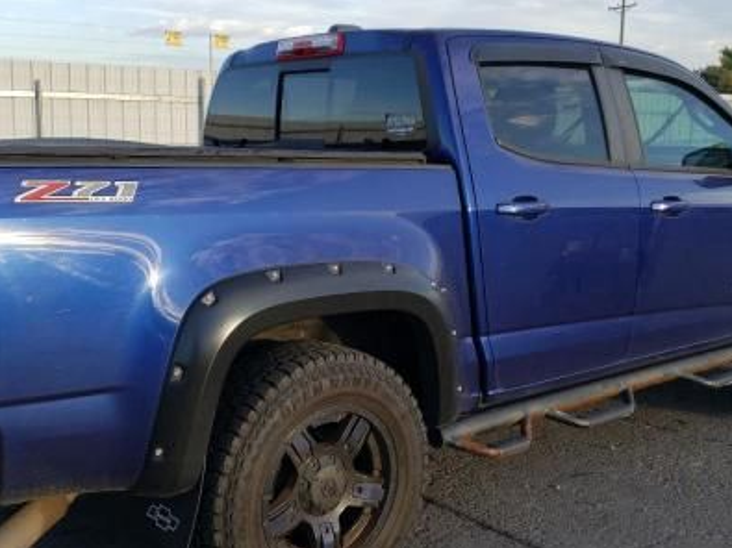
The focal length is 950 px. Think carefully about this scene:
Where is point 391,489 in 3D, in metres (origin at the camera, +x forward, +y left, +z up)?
(3.10, -0.08, -0.71)

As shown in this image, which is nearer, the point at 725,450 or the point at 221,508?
the point at 221,508

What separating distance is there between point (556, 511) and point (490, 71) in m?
1.78

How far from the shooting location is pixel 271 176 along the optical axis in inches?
109

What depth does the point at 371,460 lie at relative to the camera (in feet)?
10.2

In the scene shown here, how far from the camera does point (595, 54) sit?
4.02 m

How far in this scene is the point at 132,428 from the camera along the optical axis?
250cm

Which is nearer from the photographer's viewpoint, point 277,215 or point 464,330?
point 277,215

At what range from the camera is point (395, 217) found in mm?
3059

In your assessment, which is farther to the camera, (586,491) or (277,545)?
(586,491)

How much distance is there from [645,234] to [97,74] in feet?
52.6

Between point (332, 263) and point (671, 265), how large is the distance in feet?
6.28

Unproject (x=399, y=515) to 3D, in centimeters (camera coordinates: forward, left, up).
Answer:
(312, -11, -80)

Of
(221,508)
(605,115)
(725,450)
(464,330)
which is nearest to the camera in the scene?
(221,508)

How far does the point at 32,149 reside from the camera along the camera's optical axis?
2.47 meters

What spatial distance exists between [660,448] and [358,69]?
95.3 inches

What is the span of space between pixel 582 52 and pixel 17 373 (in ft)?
8.79

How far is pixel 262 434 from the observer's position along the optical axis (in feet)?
8.89

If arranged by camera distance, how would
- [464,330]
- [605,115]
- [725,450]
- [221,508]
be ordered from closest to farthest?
[221,508]
[464,330]
[605,115]
[725,450]

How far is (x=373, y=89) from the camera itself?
3656mm

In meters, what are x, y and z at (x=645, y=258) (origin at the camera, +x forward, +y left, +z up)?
(4.00, -1.16, 0.06)

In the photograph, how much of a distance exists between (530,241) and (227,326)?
1.37m

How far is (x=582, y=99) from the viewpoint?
3.95 metres
